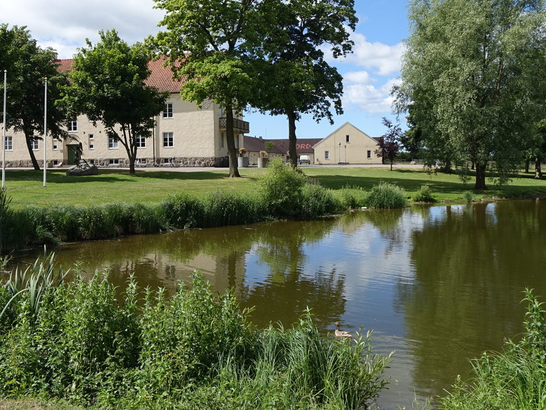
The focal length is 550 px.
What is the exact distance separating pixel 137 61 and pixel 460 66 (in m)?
21.6

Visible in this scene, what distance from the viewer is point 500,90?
110ft

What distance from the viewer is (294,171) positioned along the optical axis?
25.4 meters

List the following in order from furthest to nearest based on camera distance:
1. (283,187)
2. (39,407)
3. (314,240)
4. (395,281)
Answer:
(283,187)
(314,240)
(395,281)
(39,407)

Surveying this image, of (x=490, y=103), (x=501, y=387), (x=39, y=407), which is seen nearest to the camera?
(x=39, y=407)

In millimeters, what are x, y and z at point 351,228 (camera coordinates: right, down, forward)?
(3312, 966, 23336)

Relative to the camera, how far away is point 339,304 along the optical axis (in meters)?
11.1

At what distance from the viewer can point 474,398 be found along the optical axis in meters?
6.23

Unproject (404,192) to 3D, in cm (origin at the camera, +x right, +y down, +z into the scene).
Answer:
(841, -81, 3508)

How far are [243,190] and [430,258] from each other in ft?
44.4

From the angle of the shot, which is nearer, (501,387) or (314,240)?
(501,387)

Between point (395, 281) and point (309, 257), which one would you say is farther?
point (309, 257)

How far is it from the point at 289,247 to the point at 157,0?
894 inches

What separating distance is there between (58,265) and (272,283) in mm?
5715

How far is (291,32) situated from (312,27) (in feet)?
5.22

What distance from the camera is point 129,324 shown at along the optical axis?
654 cm

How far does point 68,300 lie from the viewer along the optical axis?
6862 millimetres

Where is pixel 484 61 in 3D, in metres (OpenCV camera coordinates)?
(13.15, -8.91, 33.75)

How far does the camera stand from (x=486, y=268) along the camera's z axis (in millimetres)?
14558

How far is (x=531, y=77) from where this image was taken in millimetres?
32248

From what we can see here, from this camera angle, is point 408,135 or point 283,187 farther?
point 408,135

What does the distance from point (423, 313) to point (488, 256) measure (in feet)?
22.7

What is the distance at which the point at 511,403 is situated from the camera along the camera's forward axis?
5923 millimetres
